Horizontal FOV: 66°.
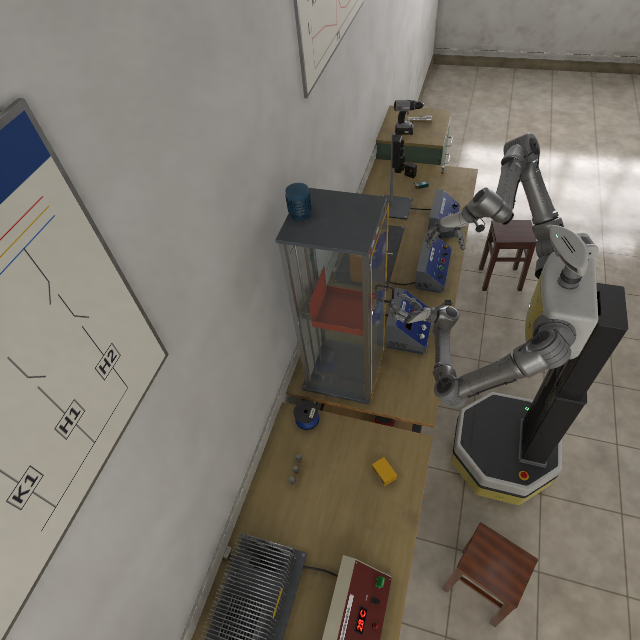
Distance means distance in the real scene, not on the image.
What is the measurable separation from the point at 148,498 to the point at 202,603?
717mm

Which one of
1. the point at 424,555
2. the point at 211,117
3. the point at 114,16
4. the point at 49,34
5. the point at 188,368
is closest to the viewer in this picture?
the point at 49,34

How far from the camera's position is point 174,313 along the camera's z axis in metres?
1.258

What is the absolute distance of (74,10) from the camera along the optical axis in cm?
79.9

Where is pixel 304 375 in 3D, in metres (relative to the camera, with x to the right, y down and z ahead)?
(-0.070, 0.250, 2.230)

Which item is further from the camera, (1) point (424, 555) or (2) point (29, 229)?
(1) point (424, 555)

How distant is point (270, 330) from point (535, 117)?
170.19 inches

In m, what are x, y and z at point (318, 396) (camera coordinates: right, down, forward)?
(-0.007, 0.353, 2.286)

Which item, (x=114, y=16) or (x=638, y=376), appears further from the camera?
(x=638, y=376)

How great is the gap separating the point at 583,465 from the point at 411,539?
144.0 centimetres

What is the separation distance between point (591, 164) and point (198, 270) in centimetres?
432.0

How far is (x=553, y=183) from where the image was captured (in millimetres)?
4300

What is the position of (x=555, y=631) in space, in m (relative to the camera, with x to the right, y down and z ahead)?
(1.094, 1.448, 2.299)

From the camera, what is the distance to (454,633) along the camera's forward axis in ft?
7.633

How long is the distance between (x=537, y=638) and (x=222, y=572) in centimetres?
153.3

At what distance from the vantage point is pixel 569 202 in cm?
413.1

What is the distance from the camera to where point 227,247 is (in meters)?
1.482

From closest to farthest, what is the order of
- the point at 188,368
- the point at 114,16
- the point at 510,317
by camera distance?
the point at 114,16 → the point at 188,368 → the point at 510,317

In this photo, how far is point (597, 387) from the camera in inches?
120.31

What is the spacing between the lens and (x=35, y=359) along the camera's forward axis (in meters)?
0.832

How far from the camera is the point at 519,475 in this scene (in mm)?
2503

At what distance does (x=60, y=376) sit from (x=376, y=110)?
2877 mm
